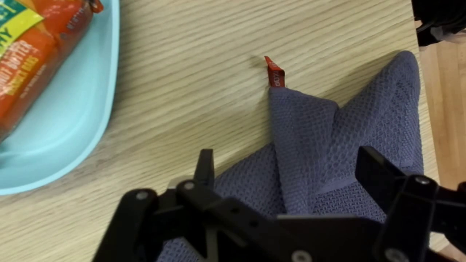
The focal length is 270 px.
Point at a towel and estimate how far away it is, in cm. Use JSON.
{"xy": [293, 179], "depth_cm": 18.3}
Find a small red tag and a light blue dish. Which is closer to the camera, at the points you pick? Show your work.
Small red tag: at (275, 71), depth: about 21.9 cm
Light blue dish: at (54, 138), depth: about 18.2 cm
Comparison: 18.2 < 21.9
Closer to the camera: light blue dish
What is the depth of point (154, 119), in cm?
20.1
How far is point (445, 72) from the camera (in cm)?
125.1
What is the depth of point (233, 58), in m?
0.209
